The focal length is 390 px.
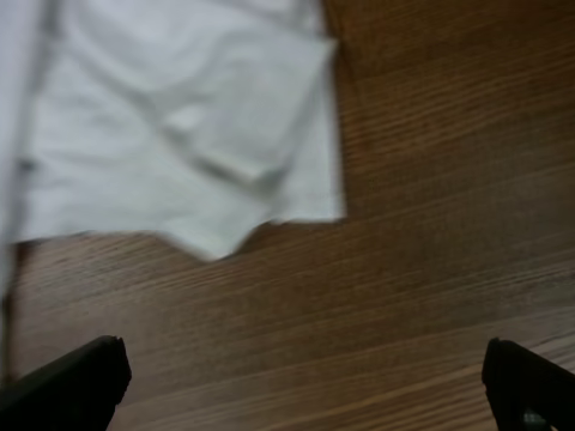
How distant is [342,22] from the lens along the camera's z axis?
0.21 meters

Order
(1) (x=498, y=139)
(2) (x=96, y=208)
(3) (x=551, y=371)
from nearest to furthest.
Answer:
(3) (x=551, y=371) < (1) (x=498, y=139) < (2) (x=96, y=208)

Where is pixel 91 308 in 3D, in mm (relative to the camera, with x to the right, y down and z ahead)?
(-110, 52, 222)

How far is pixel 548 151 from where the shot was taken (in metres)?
0.20

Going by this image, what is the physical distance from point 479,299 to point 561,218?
61mm

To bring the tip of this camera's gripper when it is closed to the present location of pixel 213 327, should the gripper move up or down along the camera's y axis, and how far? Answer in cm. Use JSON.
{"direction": "down", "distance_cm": 2.7}

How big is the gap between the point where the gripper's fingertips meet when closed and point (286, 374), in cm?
13.0

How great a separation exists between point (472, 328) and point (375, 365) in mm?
56

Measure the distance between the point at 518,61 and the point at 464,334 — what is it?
148 mm

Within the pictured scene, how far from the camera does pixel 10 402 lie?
63 mm

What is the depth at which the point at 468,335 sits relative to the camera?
20.4 cm

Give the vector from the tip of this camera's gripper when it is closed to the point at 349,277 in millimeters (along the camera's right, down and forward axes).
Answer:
(29, -1, 114)

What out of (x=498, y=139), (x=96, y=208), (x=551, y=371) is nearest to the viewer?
(x=551, y=371)

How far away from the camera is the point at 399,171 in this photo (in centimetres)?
20.5

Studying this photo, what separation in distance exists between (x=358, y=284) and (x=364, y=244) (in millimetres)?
22

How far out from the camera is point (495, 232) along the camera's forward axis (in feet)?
0.66

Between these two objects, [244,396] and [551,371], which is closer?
[551,371]

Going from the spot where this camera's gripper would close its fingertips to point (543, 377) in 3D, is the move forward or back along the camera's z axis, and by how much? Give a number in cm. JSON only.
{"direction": "back", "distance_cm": 2.4}

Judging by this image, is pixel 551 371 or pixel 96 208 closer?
pixel 551 371

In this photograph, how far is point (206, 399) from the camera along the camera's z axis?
0.22 metres

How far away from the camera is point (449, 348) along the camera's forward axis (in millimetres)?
205

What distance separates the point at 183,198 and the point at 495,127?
172 millimetres

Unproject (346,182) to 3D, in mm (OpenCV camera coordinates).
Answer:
(32, -18, 208)

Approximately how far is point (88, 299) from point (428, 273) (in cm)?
18.9

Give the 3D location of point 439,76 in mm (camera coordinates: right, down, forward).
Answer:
(81, -74, 202)

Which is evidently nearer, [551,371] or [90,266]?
[551,371]

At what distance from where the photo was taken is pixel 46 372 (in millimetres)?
73
